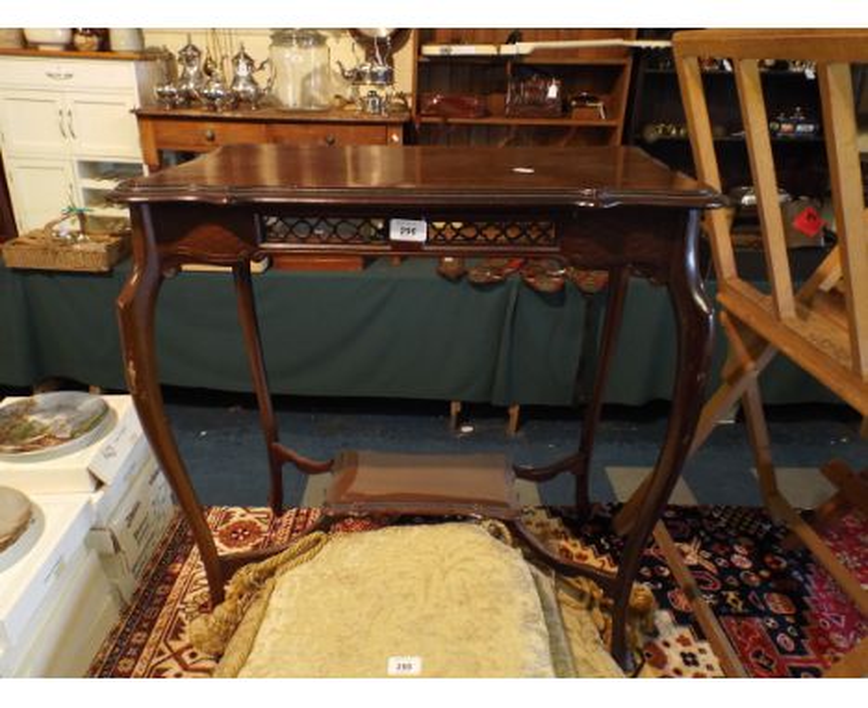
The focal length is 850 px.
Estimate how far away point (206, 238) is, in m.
1.03
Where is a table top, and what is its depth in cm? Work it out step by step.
Location: (420, 178)
Edge pixels: (125, 184), (720, 195)
Size in pixels = √((720 − 125)² + (195 − 184)²) = 595 px
Physical size ≈ 73.4 cm
Depth = focal length × physical size ÷ size in pixels = 850 × 73.4 ÷ 595 = 104.9 cm
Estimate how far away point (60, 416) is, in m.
1.29
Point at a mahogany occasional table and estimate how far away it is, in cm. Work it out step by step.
Location: (425, 223)
Edge pixels: (136, 251), (709, 312)
Size in pixels = √((709 − 136)² + (312 − 251)²) = 576 px
Physical size ≈ 69.4 cm
Depth = focal length × physical size ÷ size in pixels = 850 × 69.4 ÷ 576 = 102.4 cm
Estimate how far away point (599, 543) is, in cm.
152.1
